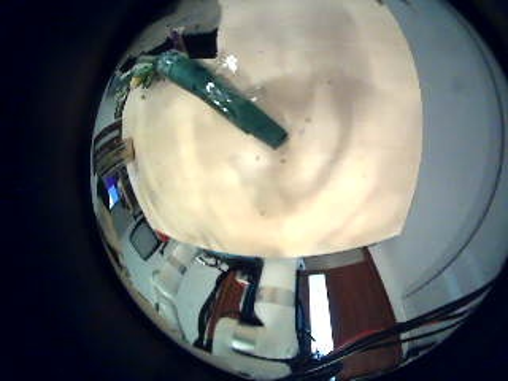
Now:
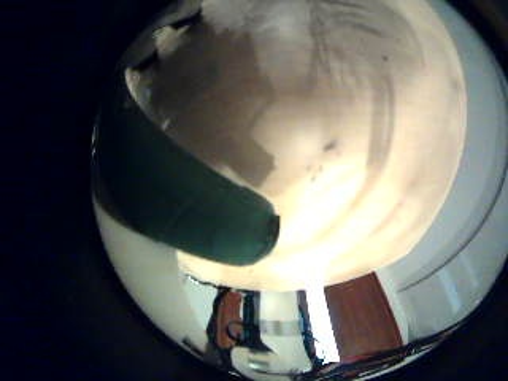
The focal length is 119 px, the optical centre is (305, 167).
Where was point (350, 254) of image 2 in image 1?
[331, 199]
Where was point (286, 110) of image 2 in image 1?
[295, 113]
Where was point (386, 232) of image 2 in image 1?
[353, 183]
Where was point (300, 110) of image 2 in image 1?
[299, 113]
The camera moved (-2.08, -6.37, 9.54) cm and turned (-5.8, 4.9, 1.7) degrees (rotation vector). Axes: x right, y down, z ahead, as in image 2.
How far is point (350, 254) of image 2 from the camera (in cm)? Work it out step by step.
Match in image 1: (331, 199)
Lens distortion: too large to triangulate
Estimated depth ≈ 10.8 cm
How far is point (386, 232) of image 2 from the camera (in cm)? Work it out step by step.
Match in image 1: (353, 183)
Lens distortion: too large to triangulate
Estimated depth ≈ 9.9 cm
